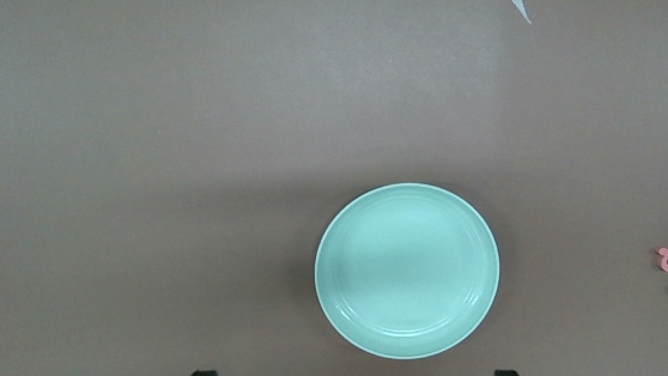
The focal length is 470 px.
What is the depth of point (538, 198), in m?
0.514
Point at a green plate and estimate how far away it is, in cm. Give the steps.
Position in the image: (408, 266)
Endpoints: (315, 271), (498, 271)
Span in the image = 498 - 315 = 183 px
Physical span: about 19.8 cm
Depth = focal length * physical span / span in the image = 470 * 19.8 / 183 = 50.9 cm
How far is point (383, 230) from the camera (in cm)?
50.9
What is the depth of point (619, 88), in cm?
49.6
